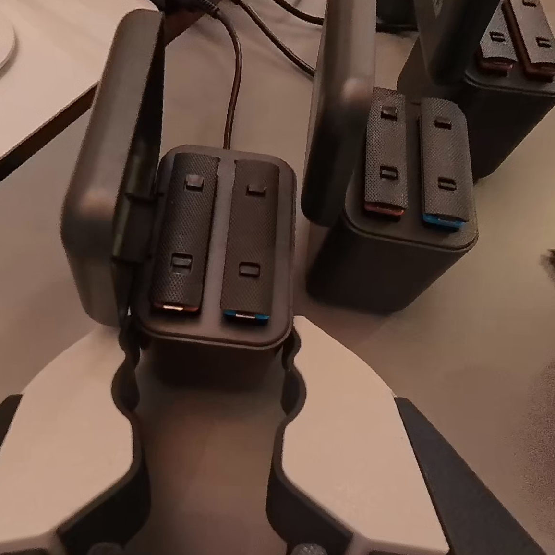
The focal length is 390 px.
Of the open-lidded black charger at [216, 351] and pixel [429, 445], the one farther from the camera is the open-lidded black charger at [216, 351].
Of pixel [206, 248] and pixel [393, 502], the one farther from the camera is pixel [206, 248].
Of pixel [457, 224] and pixel [1, 179], the one farther from the camera is pixel [1, 179].
Of pixel [408, 543] and pixel [212, 38], the one farther from the camera is pixel [212, 38].
The distance of pixel [429, 445] from the open-lidded black charger at [216, 351] is about 0.058 meters.
